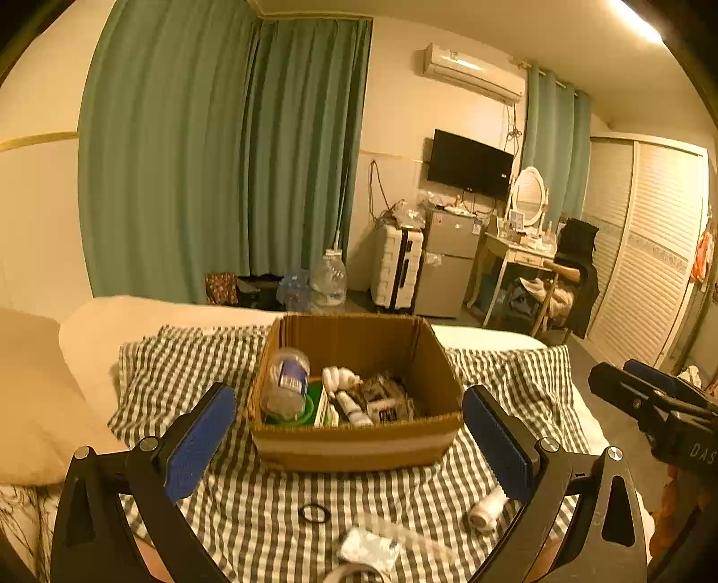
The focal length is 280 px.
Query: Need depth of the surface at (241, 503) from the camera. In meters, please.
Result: 0.288 m
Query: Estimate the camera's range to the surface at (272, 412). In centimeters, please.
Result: 33.3 cm
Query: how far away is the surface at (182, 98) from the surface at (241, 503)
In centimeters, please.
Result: 156.3 cm
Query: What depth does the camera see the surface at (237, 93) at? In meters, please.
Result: 1.445 m
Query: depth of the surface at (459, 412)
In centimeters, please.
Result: 31.8 cm
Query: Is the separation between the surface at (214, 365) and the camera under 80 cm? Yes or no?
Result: yes
